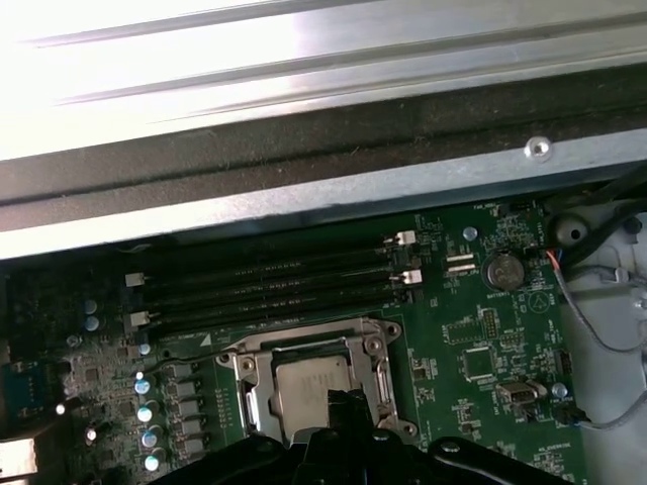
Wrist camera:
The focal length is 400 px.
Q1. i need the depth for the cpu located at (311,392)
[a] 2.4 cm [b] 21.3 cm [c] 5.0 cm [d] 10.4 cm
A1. b

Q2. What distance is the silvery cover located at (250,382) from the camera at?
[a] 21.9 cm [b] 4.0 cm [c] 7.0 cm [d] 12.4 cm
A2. a

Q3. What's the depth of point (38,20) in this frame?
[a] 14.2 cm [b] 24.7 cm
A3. b

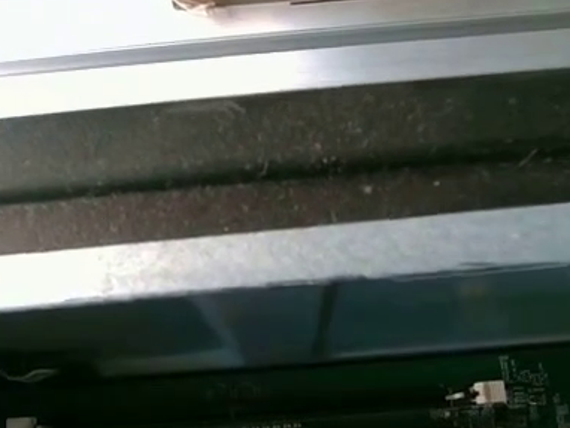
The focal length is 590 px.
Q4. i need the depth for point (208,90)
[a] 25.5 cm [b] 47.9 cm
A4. a

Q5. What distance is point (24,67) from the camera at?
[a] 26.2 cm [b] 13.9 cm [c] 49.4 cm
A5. a

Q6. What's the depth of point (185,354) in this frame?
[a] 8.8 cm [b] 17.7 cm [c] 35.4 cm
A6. b

